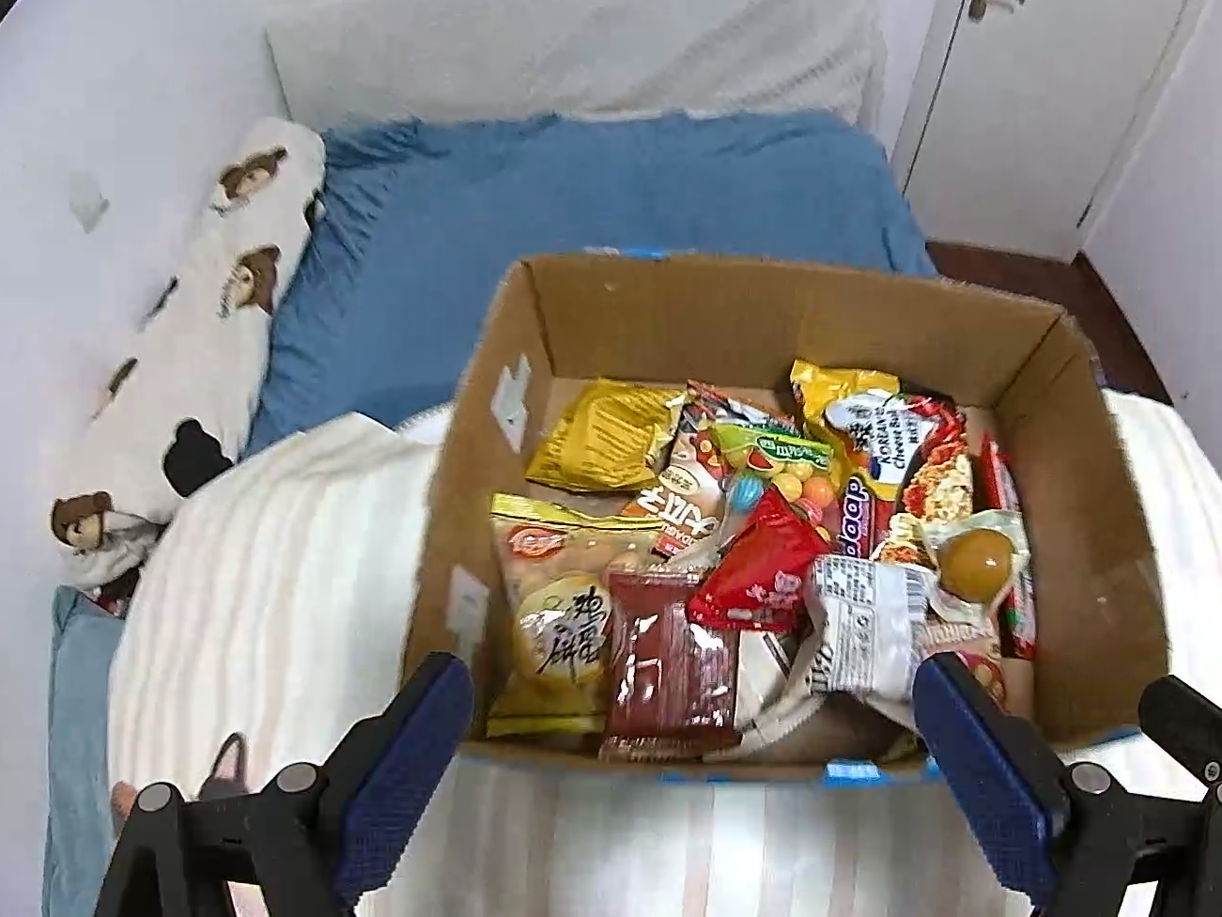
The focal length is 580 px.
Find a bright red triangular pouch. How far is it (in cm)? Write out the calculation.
Position in the image: (762, 573)
Edge pixels: (726, 549), (802, 602)
Apparent size = sqrt((802 - 726)^2 + (602 - 549)^2) = 93 px
Real size: about 4.2 cm
Distance from the camera = focal length * real size / apparent size = 580 * 4.2 / 93 = 26.2 cm
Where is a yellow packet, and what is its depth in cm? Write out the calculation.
Position in the image: (607, 437)
Edge pixels: (585, 493), (630, 383)
Apparent size = sqrt((630 - 585)^2 + (493 - 383)^2) = 119 px
Real size: about 6.8 cm
Distance from the camera = focal length * real size / apparent size = 580 * 6.8 / 119 = 33.1 cm
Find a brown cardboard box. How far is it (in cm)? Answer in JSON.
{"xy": [1100, 512], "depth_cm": 25.9}
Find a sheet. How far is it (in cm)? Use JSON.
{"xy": [593, 202], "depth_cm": 100.6}
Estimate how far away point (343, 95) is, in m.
1.004
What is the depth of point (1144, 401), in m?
0.389
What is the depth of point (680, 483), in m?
0.314
